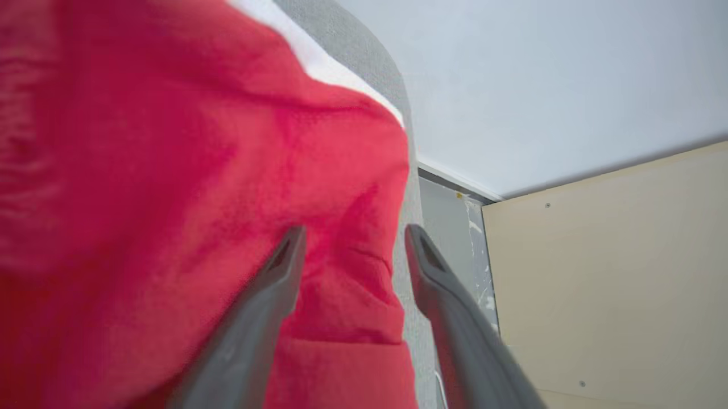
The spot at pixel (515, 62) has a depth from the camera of 41.7 centimetres.
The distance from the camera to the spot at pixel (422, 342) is 18.3 centimetres.
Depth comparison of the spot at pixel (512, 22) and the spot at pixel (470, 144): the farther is the spot at pixel (470, 144).
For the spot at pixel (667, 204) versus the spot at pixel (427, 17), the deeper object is the spot at pixel (667, 204).
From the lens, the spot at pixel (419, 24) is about 36.0 centimetres away.
